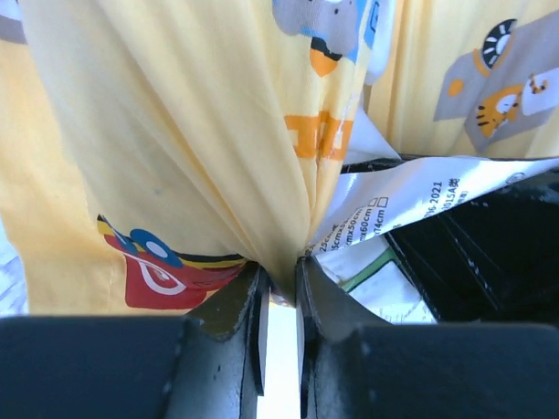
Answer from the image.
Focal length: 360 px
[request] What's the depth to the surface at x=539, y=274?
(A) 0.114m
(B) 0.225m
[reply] A
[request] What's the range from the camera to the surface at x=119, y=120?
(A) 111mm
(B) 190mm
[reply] A
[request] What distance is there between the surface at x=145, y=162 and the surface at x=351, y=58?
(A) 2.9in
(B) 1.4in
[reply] A
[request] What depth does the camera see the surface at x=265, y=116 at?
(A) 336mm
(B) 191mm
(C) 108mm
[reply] C
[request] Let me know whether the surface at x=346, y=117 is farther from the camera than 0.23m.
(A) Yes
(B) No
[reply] B
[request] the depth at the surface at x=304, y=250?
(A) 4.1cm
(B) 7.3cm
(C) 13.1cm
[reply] C
